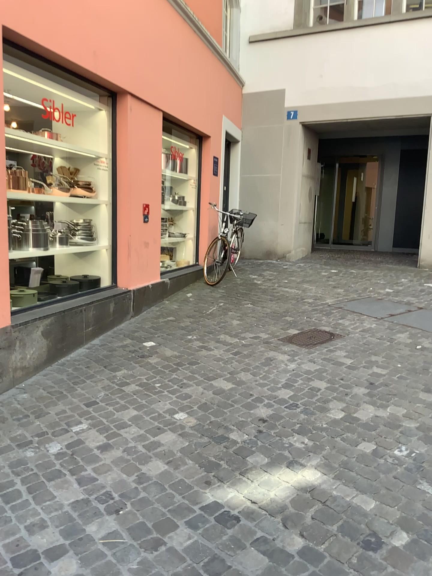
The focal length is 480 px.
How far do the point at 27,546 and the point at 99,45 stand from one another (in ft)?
12.1

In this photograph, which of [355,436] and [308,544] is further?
[355,436]

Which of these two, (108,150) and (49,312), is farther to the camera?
(108,150)

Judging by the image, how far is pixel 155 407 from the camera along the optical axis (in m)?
2.96

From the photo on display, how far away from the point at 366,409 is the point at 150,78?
151 inches

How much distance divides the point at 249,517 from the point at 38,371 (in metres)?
2.15

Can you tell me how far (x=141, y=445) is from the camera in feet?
8.27

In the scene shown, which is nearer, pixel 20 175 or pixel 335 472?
pixel 335 472

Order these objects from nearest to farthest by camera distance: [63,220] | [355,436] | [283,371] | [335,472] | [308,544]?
1. [308,544]
2. [335,472]
3. [355,436]
4. [283,371]
5. [63,220]

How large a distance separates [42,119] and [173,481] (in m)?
2.82

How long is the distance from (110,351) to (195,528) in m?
2.25

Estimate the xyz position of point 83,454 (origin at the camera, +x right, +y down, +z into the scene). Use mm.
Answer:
(-679, 855, 2438)

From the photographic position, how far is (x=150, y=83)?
4.90m

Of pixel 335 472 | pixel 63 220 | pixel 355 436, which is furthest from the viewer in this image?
pixel 63 220

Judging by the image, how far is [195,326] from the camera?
465 cm

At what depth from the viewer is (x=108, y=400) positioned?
306 centimetres

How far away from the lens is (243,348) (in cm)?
400

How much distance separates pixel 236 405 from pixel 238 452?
543 millimetres

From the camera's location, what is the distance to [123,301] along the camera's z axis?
4758 millimetres

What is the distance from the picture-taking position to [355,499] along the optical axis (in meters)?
2.05

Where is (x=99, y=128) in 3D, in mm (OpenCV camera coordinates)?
(-1157, -1551, 4707)

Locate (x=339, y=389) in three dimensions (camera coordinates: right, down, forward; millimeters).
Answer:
(805, 674, 3143)

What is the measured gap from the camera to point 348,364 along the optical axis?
357 cm
